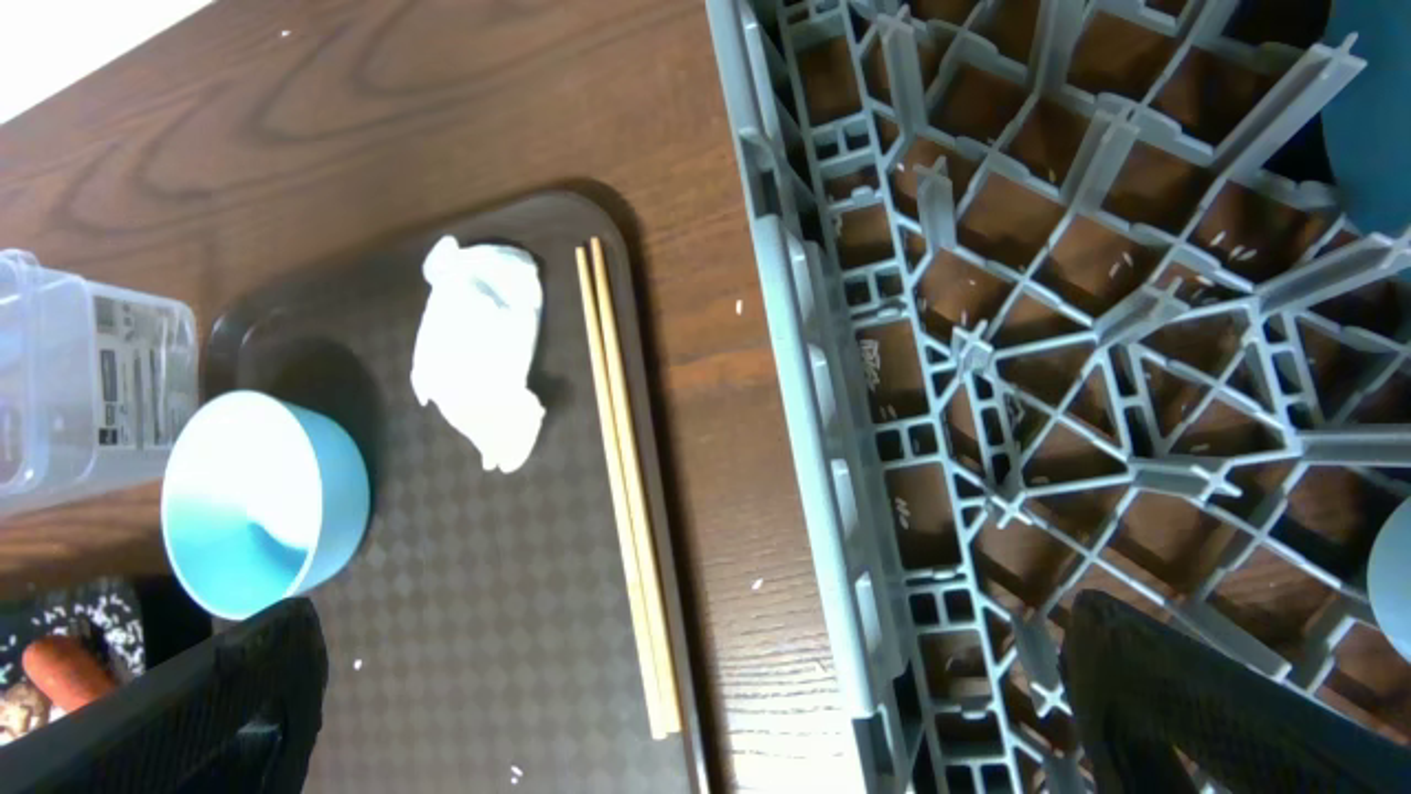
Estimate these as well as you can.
Tell me the width of the light-blue cup located at (267, 497) in the real world.
A. 120 millimeters B. 57 millimeters C. 529 millimeters D. 252 millimeters
A
